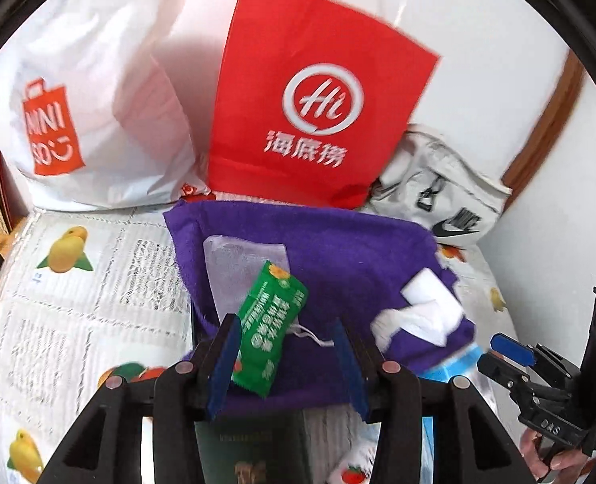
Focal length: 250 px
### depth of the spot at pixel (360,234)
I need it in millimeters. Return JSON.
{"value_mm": 334}

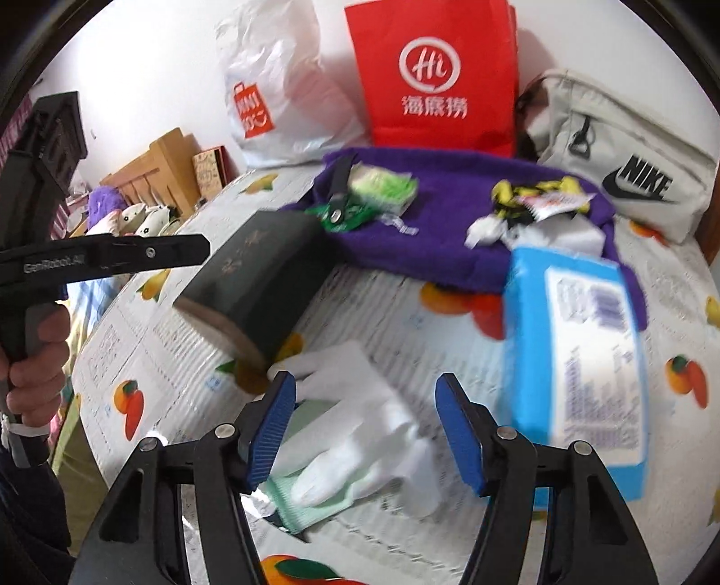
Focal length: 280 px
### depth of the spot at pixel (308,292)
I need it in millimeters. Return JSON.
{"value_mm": 224}

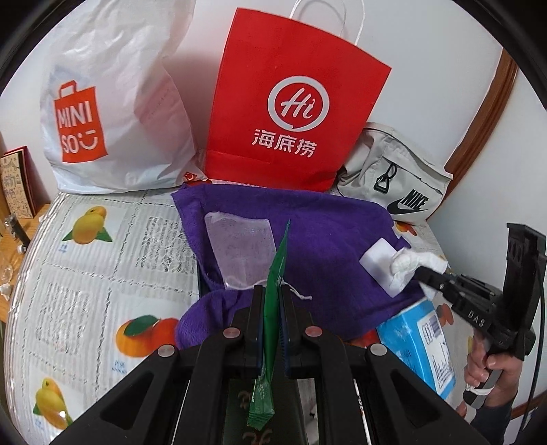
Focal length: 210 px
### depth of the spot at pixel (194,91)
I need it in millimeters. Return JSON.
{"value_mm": 270}

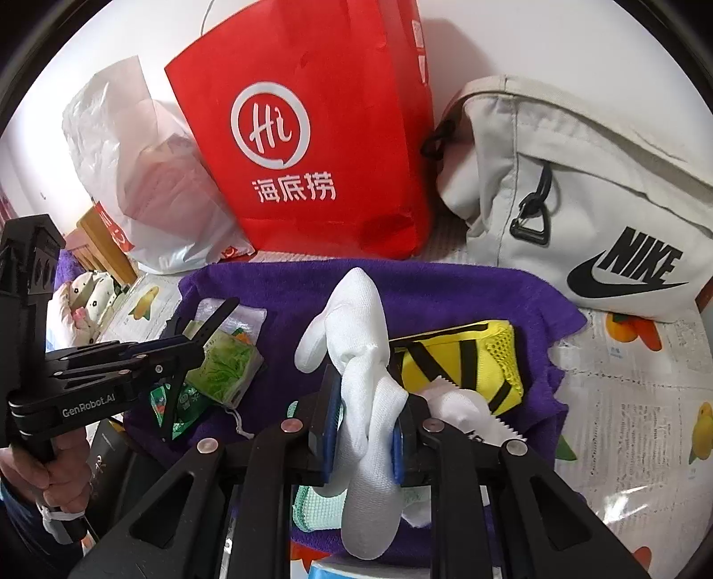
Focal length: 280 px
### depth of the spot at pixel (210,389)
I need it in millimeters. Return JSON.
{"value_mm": 181}

